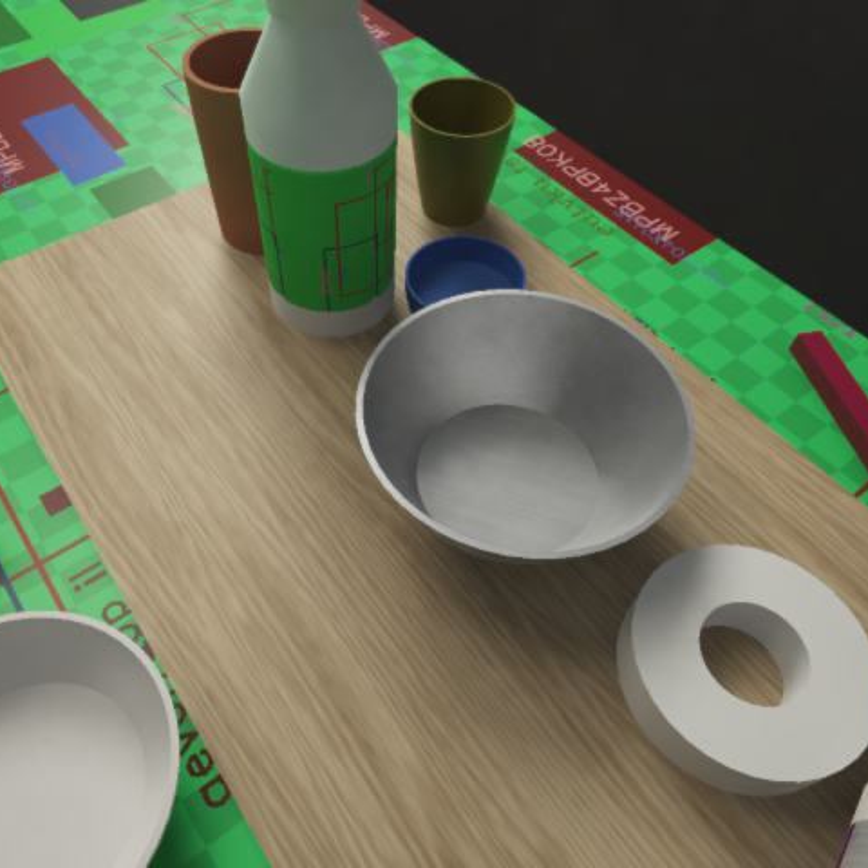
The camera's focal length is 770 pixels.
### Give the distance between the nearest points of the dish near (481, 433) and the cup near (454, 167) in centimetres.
8.3 centimeters

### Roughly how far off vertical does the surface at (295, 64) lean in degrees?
28°

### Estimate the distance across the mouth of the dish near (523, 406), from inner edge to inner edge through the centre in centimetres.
10.4 centimeters

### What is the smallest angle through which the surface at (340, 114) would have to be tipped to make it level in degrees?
62°

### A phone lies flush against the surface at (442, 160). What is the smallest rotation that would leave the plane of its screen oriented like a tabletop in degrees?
83°

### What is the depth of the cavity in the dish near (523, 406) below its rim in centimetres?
4.1 centimeters

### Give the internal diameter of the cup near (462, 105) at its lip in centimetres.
4.4 centimeters

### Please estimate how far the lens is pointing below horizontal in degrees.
54°

